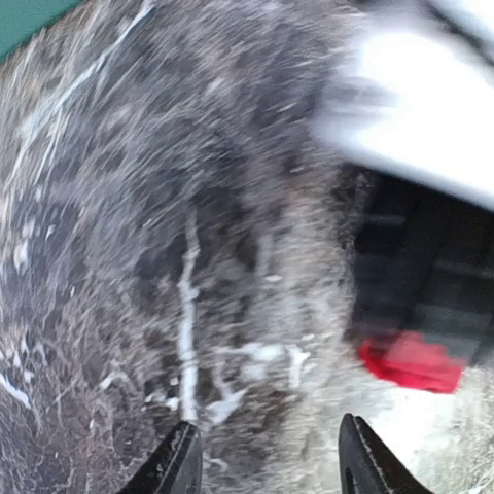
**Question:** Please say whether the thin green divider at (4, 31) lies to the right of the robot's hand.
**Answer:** no

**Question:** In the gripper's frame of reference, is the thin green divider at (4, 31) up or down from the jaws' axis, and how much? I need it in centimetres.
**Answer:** 15.8 cm up

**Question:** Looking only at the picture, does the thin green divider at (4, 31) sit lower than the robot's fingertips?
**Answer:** no

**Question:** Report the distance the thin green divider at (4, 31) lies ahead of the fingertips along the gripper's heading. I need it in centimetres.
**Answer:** ~16.3 cm

